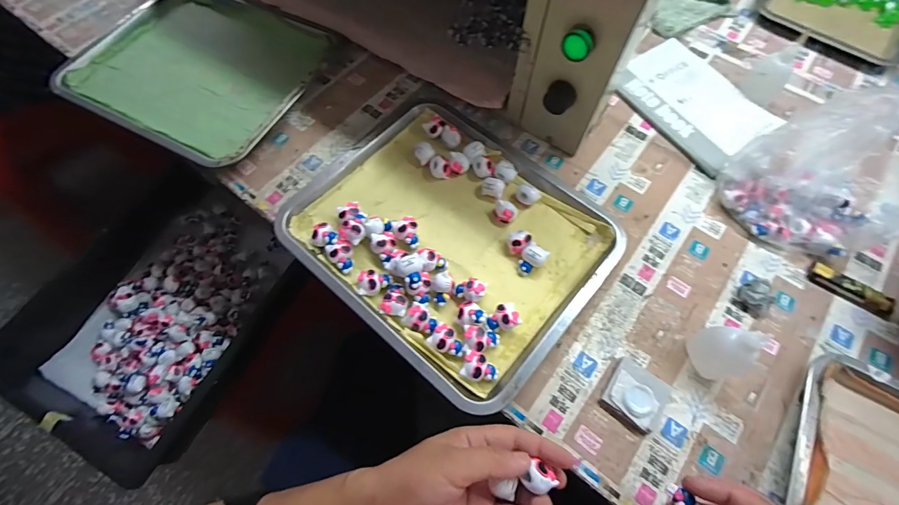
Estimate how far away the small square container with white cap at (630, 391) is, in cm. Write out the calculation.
Opposite edges: (608, 380), (662, 417)
Physical span: about 6.1 cm
Span in pixels = sqrt((662 - 608)^2 + (417 - 380)^2) = 65 px
Focal length: about 400 px
Distance = focal length * physical span / span in pixels = 400 * 6.1 / 65 = 37.5 cm
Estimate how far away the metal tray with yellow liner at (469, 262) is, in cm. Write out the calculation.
Opposite edges: (334, 162), (547, 355)
Physical span: about 31.5 cm
Span in pixels = sqrt((547 - 334)^2 + (355 - 162)^2) = 287 px
Distance = focal length * physical span / span in pixels = 400 * 31.5 / 287 = 43.9 cm
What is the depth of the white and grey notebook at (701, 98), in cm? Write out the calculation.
Opposite edges: (638, 55), (745, 145)
Physical span: about 18.4 cm
Span in pixels = sqrt((745 - 638)^2 + (145 - 55)^2) = 140 px
Distance = focal length * physical span / span in pixels = 400 * 18.4 / 140 = 52.6 cm
